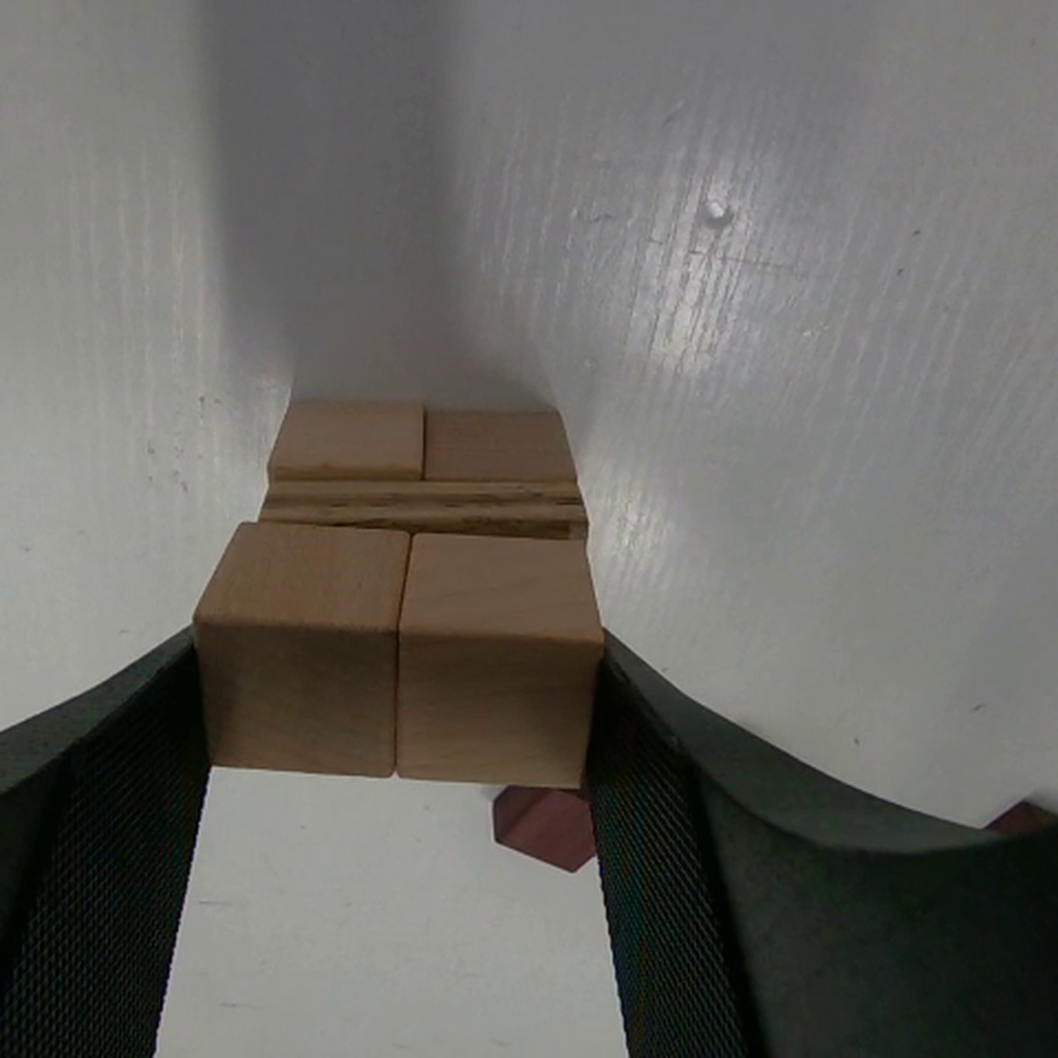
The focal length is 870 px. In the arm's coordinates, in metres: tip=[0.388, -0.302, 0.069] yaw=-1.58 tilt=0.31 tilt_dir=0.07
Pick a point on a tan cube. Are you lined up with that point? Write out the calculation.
Tan cube: pixel (503, 633)
Going straight down, the gripper lands at: (398, 637)
Error right in the image ≈ 0.017 m
Error up in the image ≈ 0.013 m
Image right, in the arm's axes = (cos(yaw), sin(yaw)) = (cos(-1.58), sin(-1.58)) = (-0.009, -1.000)
Image up, in the arm's axes = (-sin(yaw), cos(yaw)) = (1.000, -0.009)
Move = error right × image right + error up × image up = 0.017 × (-0.009, -1.000) + 0.013 × (1.000, -0.009) = (0.013, -0.017) m
New position = tip + move = (0.388, -0.302) + (0.013, -0.017) = (0.401, -0.319) m
Distance to move = √(0.013² + (-0.017)²) = 0.021 m
Lined up (within 0.02 m)? 0.021 ≥ 0.02, so no
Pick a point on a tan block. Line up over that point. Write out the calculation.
Tan block: pixel (300, 605)
Going straight down, the gripper lands at: (398, 637)
Error right in the image ≈ -0.014 m
Error up in the image ≈ 0.014 m
Image right, in the arm's axes = (cos(yaw), sin(yaw)) = (cos(-1.58), sin(-1.58)) = (-0.009, -1.000)
Image up, in the arm's axes = (-sin(yaw), cos(yaw)) = (1.000, -0.009)
Move = error right × image right + error up × image up = -0.014 × (-0.009, -1.000) + 0.014 × (1.000, -0.009) = (0.014, 0.014) m
New position = tip + move = (0.388, -0.302) + (0.014, 0.014) = (0.402, -0.288) m
Distance to move = √(0.014² + 0.014²) = 0.01980 m
Lined up before moving (within 0.02 m)? 0.01980 < 0.02, so yes
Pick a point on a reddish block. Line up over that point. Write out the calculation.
Reddish block: pixel (547, 825)
Going straight down, the gripper lands at: (398, 637)
Error right in the image ≈ 0.036 m
Error up in the image ≈ -0.106 m
Image right, in the arm's axes = (cos(yaw), sin(yaw)) = (cos(-1.58), sin(-1.58)) = (-0.009, -1.000)
Image up, in the arm's axes = (-sin(yaw), cos(yaw)) = (1.000, -0.009)
Move = error right × image right + error up × image up = 0.036 × (-0.009, -1.000) + (-0.106) × (1.000, -0.009) = (-0.106, -0.035) m
New position = tip + move = (0.388, -0.302) + (-0.106, -0.035) = (0.282, -0.337) m
Distance to move = √((-0.106)² + (-0.035)²) = 0.112 m
Lined up before moving (within 0.02 m)? 0.112 ≥ 0.02, so no
